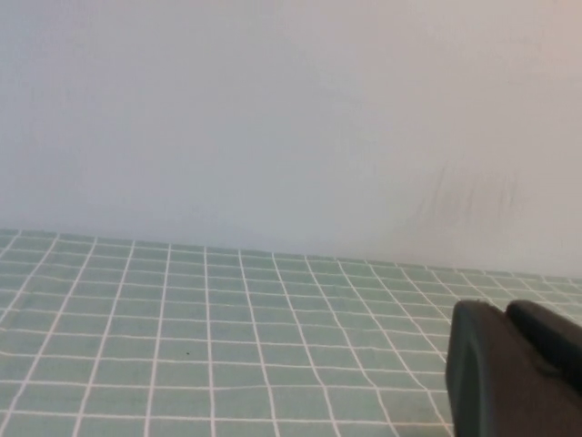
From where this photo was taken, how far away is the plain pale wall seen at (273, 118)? 73.1 centimeters
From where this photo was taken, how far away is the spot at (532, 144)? 79.2 centimeters
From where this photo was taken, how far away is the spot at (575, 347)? 9.2 centimeters
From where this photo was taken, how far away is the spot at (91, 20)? 65.8 centimeters
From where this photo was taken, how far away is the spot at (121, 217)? 75.9 centimeters
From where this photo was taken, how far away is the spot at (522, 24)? 72.5 centimeters
